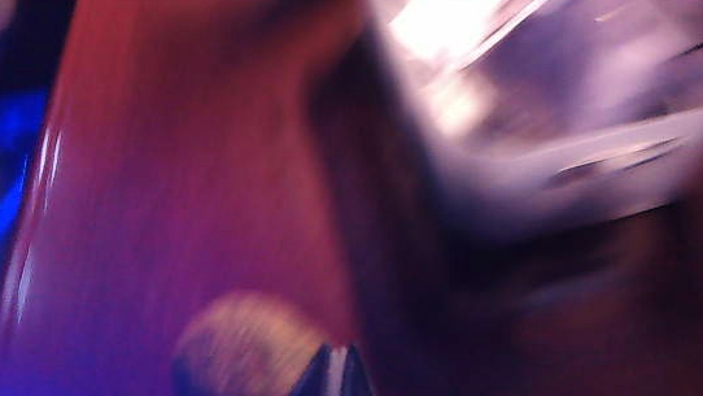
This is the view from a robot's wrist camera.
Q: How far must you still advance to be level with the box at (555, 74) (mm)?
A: around 199 mm
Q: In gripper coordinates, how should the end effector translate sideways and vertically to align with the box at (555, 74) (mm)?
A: right by 84 mm and down by 49 mm
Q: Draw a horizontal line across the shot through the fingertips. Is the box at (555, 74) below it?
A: no
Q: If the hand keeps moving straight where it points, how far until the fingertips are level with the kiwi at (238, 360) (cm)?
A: around 8.3 cm
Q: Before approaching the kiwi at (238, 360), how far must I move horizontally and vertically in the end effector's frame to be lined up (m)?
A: left by 0.052 m and down by 0.114 m
